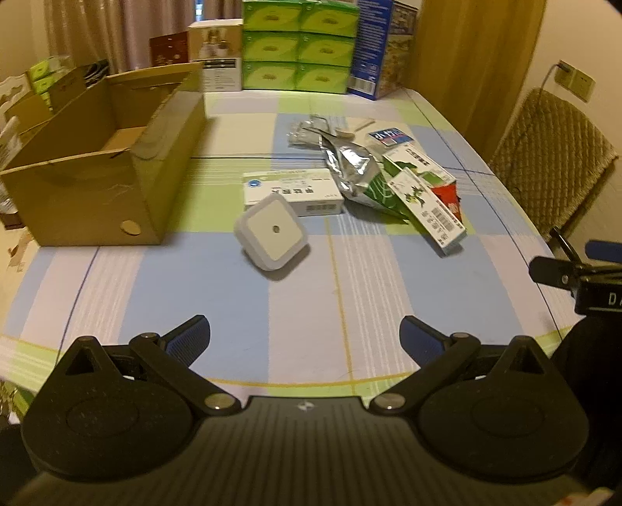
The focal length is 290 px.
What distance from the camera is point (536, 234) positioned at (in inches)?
15.08

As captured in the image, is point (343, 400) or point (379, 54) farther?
point (379, 54)

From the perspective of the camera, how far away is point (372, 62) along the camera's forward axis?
0.589m

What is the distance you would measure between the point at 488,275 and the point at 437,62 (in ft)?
2.440

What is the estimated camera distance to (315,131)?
1.452ft

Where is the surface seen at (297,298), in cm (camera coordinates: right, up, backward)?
(-0.8, -5.0, -27.7)

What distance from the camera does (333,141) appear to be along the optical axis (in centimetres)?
41.6

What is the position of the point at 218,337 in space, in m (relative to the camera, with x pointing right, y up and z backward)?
(-0.077, -0.081, -0.241)

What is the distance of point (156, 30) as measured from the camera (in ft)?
3.584

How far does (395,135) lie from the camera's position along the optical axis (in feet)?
1.547

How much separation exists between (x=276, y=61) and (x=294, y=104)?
0.420ft

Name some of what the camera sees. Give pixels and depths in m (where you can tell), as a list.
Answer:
- open cardboard box (101, 164): 0.212 m
- white medicine box (294, 193)
- long green-and-white box (428, 208): 0.339 m
- white square night light (272, 236): 0.280 m

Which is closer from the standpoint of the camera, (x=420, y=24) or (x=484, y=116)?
(x=420, y=24)

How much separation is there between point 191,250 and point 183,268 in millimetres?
27

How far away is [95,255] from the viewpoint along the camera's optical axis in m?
0.280

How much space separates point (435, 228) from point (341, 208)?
12.4 cm

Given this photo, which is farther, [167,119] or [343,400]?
[167,119]

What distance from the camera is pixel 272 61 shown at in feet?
1.919
